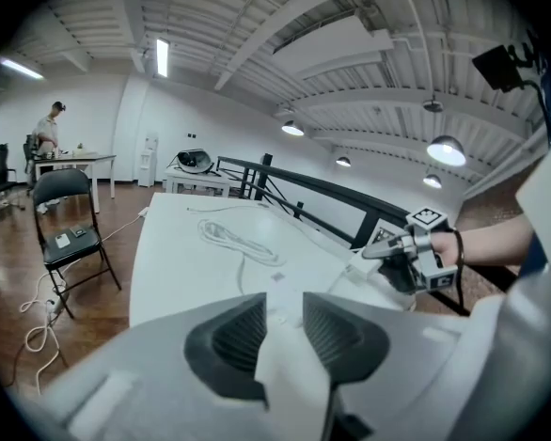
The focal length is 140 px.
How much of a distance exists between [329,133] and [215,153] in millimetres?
3431

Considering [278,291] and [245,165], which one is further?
[245,165]

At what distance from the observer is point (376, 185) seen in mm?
4024

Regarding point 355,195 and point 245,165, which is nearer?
point 355,195

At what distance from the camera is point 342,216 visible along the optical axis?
446.3 centimetres

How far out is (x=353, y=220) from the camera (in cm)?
425.0

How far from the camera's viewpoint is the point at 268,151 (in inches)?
155.97

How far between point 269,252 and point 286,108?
3.891 m

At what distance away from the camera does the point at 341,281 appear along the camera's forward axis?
29.9 centimetres

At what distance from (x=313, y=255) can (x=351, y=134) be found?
4478mm

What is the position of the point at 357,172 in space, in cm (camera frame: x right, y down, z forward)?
(289.6, -171.2, 445.2)

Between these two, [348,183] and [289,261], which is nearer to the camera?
[289,261]

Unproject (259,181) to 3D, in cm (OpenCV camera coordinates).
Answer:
(-33.6, -83.9, 300.3)

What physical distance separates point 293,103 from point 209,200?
3.707m

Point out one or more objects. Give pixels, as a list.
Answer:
- person (47,135)

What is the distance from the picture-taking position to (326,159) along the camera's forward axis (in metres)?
5.119

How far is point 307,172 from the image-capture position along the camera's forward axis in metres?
4.937

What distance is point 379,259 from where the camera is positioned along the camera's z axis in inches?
9.70
